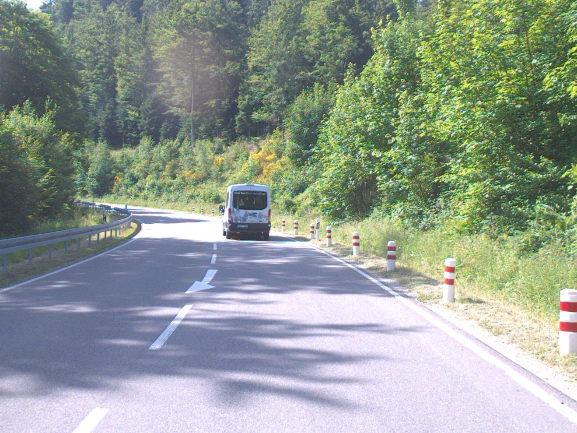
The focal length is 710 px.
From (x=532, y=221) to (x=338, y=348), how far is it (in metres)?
9.29

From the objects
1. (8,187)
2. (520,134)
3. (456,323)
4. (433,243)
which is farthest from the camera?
(8,187)

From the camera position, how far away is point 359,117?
32697 mm

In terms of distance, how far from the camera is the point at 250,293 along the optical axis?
1291 centimetres

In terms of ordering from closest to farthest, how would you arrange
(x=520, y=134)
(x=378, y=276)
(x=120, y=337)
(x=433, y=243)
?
(x=120, y=337)
(x=378, y=276)
(x=520, y=134)
(x=433, y=243)

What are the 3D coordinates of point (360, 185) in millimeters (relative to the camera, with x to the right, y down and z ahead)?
(4006, -1629, 39326)

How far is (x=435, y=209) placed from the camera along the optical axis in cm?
2427

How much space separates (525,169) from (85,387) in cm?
1478

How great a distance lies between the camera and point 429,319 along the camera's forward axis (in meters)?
10.2

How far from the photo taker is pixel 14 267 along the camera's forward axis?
1856 cm

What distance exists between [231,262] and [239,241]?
10807 millimetres

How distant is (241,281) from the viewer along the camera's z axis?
15.2 metres

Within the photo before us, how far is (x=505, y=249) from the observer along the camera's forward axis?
16094 mm

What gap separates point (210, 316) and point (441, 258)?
10250mm

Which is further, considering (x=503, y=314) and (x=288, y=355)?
(x=503, y=314)

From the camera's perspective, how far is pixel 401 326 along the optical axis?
9.51 meters

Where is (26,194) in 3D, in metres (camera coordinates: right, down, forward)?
(-13.40, -1.09, 36.38)

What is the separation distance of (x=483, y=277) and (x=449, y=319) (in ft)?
17.7

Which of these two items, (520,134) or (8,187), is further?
(8,187)

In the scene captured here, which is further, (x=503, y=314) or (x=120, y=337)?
(x=503, y=314)

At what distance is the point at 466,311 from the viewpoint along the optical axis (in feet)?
35.6

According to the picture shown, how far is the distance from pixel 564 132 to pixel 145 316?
11.4 metres

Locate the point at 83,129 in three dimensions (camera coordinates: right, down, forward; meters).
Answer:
(-19.10, -7.72, 66.27)
